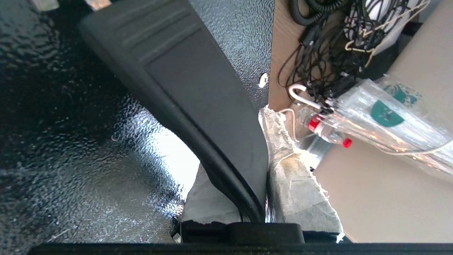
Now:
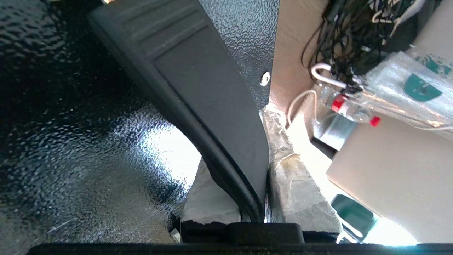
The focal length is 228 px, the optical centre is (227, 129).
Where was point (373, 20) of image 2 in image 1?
[346, 48]
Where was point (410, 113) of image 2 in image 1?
[377, 137]
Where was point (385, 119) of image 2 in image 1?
[356, 142]
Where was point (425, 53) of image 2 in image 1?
[395, 83]
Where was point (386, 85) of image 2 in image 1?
[355, 109]
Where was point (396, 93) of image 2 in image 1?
[363, 117]
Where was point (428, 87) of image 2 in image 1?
[392, 114]
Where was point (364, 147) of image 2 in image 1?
[338, 167]
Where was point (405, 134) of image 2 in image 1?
[376, 157]
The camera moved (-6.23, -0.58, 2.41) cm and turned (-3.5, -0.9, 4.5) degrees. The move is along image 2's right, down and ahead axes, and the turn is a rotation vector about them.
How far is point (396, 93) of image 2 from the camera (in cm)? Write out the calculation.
Same point in image 1: (363, 117)
Lens distortion: small
Without the rotation = (363, 117) rotated by (3.5, 0.9, -4.5) degrees = (367, 92)
Shift in x = 367 - 396 = -29 px
Pixels from centre = 367 - 227 = 140 px
Depth = (focal length · move right - pixels from centre · move ahead) / shift = (228 · (-6.23) - 140 · 2.41) / (-29) = (-1420.44 - 337.4) / (-29) = -1757.84 / (-29) = 60.6 cm
